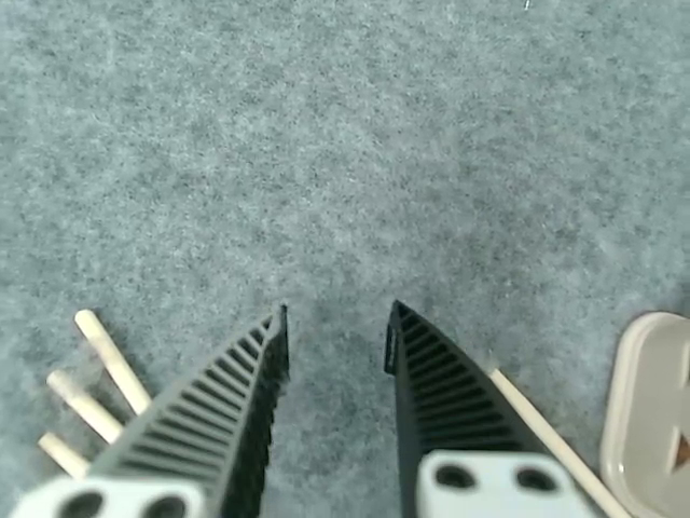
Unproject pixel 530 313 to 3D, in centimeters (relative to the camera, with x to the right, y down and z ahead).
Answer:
(6.6, 1.9, 17.3)

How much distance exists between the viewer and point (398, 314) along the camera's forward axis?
130 mm

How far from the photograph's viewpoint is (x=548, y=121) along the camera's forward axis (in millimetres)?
190

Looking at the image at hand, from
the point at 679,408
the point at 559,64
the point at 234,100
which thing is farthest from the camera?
the point at 559,64

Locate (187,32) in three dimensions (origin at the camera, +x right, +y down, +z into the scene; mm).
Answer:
(-57, -82, 176)

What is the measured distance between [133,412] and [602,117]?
0.20m

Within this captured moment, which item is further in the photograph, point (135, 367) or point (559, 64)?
point (559, 64)

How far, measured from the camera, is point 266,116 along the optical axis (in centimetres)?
17.4

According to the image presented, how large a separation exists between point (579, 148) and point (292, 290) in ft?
0.41

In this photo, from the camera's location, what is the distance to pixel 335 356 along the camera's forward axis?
16.0cm

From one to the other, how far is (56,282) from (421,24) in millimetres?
160

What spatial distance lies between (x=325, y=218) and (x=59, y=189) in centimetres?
8.7

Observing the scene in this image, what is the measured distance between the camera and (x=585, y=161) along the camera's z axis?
0.619 feet

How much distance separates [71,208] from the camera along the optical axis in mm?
158

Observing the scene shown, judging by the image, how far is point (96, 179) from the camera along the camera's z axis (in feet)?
0.53

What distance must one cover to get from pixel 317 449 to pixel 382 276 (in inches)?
2.35

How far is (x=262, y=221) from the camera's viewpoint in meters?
0.17

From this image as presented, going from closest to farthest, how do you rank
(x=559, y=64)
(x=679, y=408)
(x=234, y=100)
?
(x=679, y=408) → (x=234, y=100) → (x=559, y=64)

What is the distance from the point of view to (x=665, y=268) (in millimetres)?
184

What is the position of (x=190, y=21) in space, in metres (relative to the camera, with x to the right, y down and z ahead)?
(-0.056, -0.087, 0.177)

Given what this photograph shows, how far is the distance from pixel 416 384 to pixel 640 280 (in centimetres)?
12.6

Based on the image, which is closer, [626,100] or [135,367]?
[135,367]

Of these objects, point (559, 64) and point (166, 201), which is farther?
point (559, 64)
